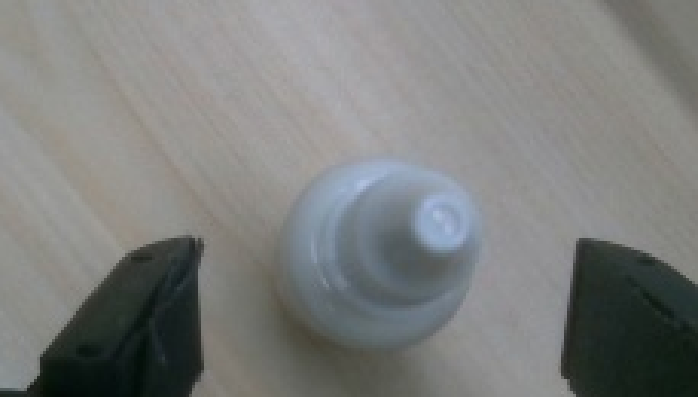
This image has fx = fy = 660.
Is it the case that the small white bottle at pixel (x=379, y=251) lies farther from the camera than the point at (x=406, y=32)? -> nope
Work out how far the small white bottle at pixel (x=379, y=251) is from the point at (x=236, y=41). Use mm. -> ~93 mm
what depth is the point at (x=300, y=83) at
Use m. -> ~0.156 m
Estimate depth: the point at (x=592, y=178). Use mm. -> ~162 mm
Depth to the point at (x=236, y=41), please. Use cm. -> ~15.5 cm
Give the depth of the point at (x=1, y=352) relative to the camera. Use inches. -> ~5.4 in
